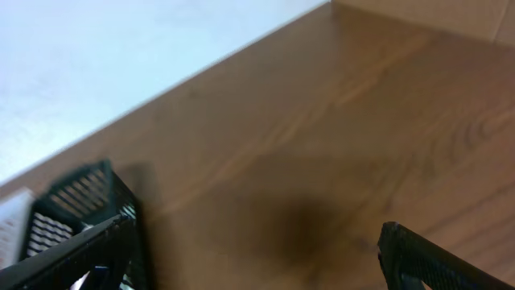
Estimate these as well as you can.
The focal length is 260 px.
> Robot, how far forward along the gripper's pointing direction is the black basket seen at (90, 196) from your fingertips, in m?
0.259 metres in the pointing direction.
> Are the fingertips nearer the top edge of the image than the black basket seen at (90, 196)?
No.
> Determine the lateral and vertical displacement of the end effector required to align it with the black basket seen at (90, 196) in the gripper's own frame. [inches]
It's 10.2 inches to the left and 6.8 inches down in the gripper's frame.
